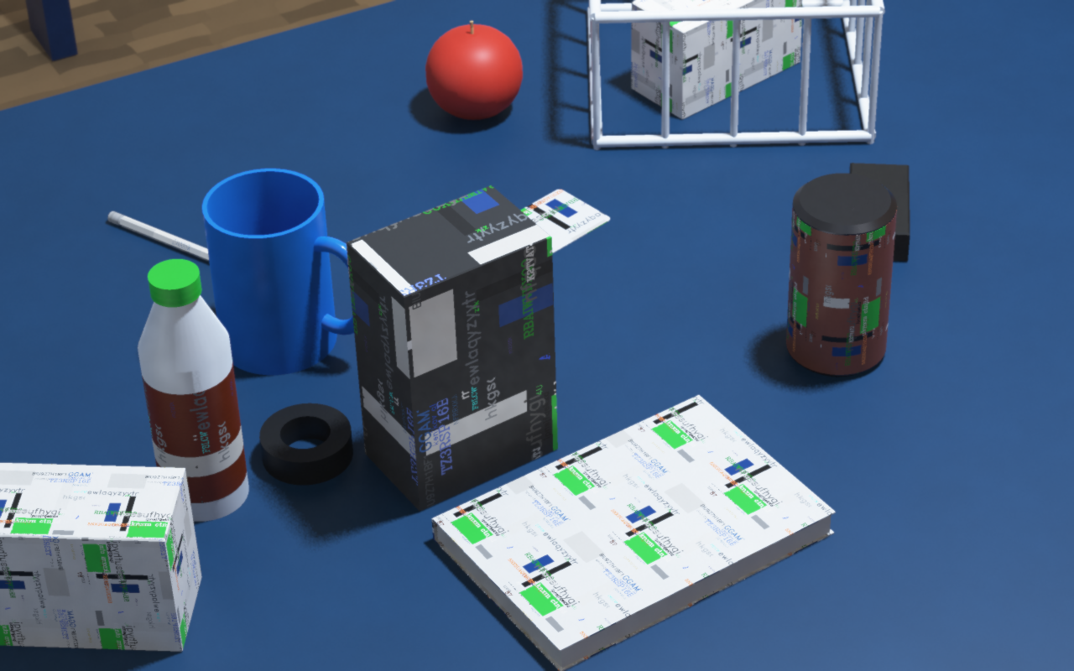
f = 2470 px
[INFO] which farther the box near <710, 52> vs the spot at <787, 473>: the box near <710, 52>
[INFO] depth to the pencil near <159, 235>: 5.8 ft
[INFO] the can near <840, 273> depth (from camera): 5.1 ft
